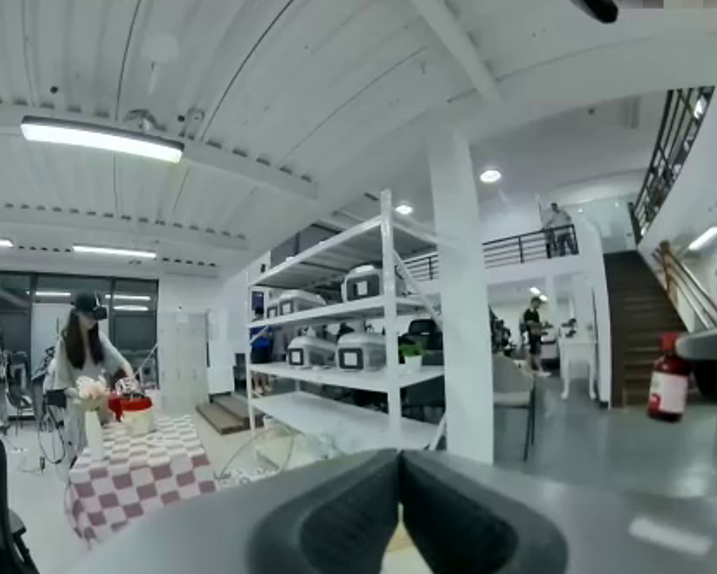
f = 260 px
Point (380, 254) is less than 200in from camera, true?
yes
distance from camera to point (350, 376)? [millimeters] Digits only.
1430
